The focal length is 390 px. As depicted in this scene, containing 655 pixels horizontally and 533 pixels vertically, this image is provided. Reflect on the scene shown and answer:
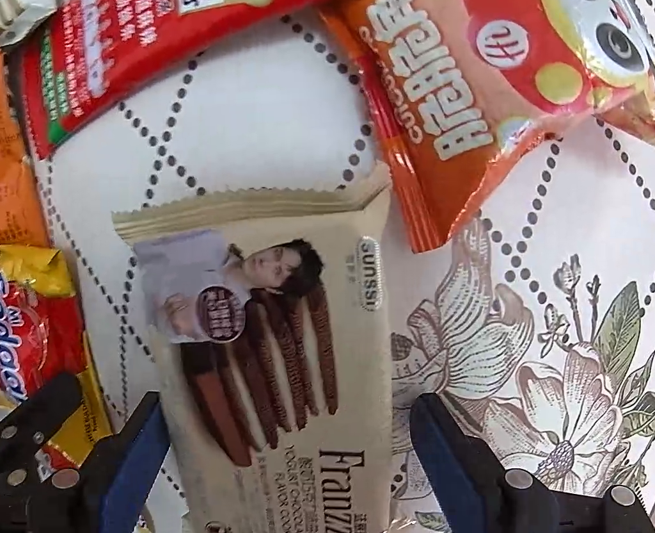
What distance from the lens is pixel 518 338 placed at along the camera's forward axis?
0.100 m

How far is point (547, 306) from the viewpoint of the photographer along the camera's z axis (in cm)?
9.7

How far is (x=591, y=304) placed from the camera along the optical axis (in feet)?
0.310

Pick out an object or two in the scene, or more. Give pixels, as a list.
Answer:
- panda bag (503, 50)
- cookie pack (286, 371)

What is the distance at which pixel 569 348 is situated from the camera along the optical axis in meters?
0.097
